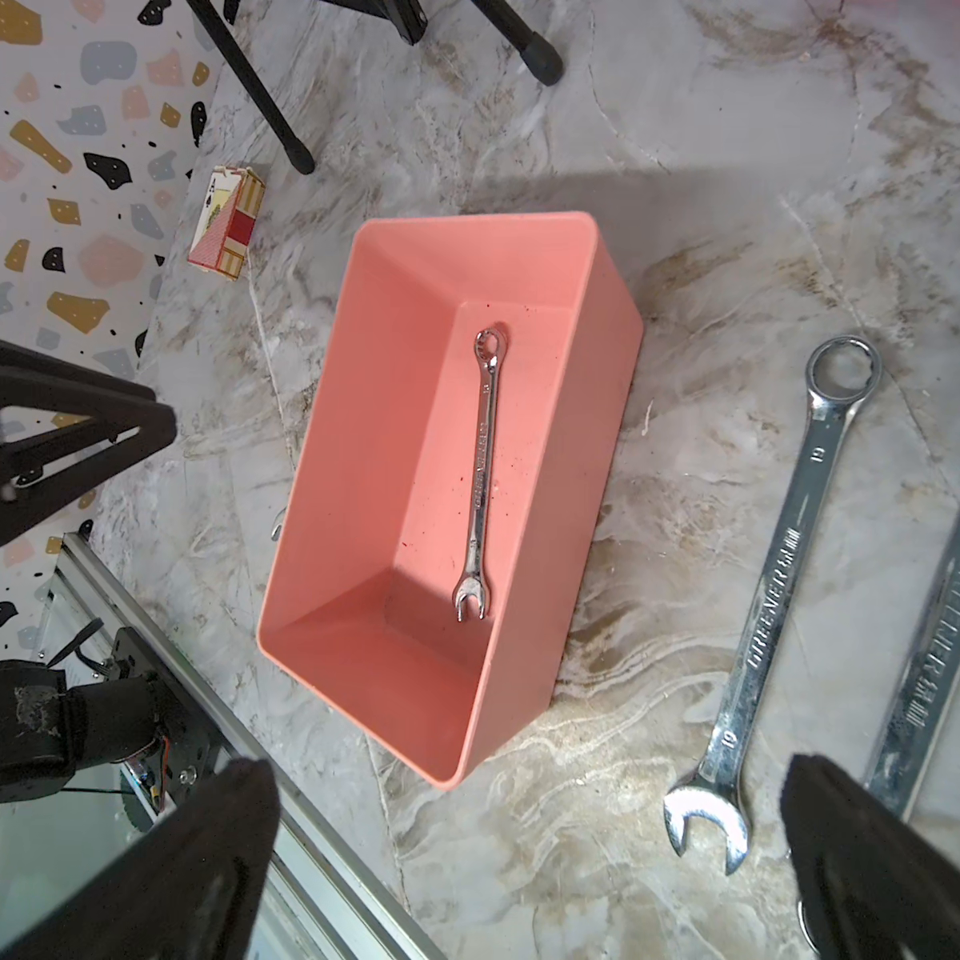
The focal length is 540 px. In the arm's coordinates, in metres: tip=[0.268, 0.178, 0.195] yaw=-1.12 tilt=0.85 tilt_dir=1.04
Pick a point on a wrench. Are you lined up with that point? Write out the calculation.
Wrench: at (706, 794)
Where the gripper would land if lowered vertically: (745, 674)
Error right in the image ≈ -0.021 m
Error up in the image ≈ -0.050 m
Image right, in the arm's axes = (cos(yaw), sin(yaw)) = (cos(-1.12), sin(-1.12)) = (0.436, -0.900)
Image up, in the arm's axes = (-sin(yaw), cos(yaw)) = (0.900, 0.436)
Move = error right * image right + error up * image up = -0.021 * (0.436, -0.900) + (-0.050) * (0.900, 0.436) = (-0.054, -0.003) m
Goal = tip + move = (0.268, 0.178) + (-0.054, -0.003) = (0.214, 0.175) m
Length of the move = sqrt((-0.054)^2 + (-0.003)^2) = 0.054 m
Lined up (within 0.02 m)? 0.054 >= 0.02, so no
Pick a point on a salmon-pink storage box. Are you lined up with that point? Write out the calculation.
Salmon-pink storage box: at (434, 682)
Where the gripper would land if lowered vertically: (745, 674)
Error right in the image ≈ -0.168 m
Error up in the image ≈ -0.014 m
Image right, in the arm's axes = (cos(yaw), sin(yaw)) = (cos(-1.12), sin(-1.12)) = (0.436, -0.900)
Image up, in the arm's axes = (-sin(yaw), cos(yaw)) = (0.900, 0.436)
Move = error right * image right + error up * image up = -0.168 * (0.436, -0.900) + (-0.014) * (0.900, 0.436) = (-0.086, 0.145) m
Goal = tip + move = (0.268, 0.178) + (-0.086, 0.145) = (0.182, 0.323) m
Length of the move = sqrt((-0.086)^2 + 0.145^2) = 0.169 m
Lined up (within 0.02 m)? 0.169 >= 0.02, so no
